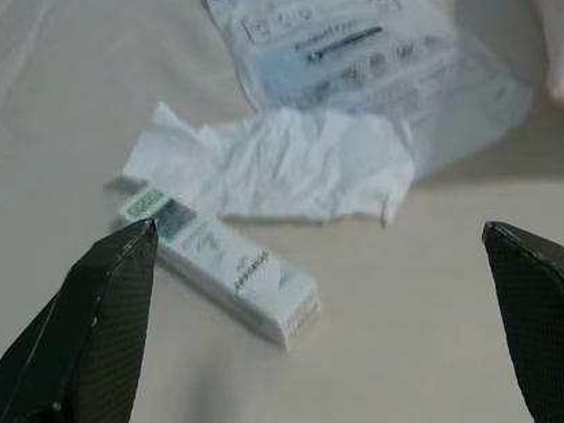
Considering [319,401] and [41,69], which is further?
[41,69]

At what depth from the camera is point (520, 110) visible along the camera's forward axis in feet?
1.211

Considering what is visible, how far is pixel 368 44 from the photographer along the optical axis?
1.521 feet

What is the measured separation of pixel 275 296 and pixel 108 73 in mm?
287

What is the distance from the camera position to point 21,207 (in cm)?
38.3

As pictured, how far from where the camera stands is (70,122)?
0.438 meters

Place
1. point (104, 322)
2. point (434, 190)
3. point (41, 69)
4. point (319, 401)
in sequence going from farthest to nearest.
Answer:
1. point (41, 69)
2. point (434, 190)
3. point (319, 401)
4. point (104, 322)

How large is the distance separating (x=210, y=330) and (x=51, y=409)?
0.253 meters

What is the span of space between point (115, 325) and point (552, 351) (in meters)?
0.064

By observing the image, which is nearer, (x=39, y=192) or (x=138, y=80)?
(x=39, y=192)

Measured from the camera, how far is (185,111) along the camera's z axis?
44.0cm

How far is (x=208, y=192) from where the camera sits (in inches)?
14.64

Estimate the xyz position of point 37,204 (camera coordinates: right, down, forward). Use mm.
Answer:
(-166, -5, 384)

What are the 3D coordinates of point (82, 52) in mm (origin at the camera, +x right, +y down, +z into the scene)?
(-181, -144, 501)

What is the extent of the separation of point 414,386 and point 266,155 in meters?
0.176

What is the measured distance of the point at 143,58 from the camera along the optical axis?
19.29 inches

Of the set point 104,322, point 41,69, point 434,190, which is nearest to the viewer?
point 104,322

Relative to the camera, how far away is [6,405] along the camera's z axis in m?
0.066

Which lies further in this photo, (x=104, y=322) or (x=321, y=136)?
(x=321, y=136)

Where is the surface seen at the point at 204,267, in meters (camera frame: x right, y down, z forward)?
(-0.042, 0.030, 0.308)

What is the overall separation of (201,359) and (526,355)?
232 mm

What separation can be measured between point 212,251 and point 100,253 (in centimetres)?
22.4

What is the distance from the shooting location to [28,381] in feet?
0.225
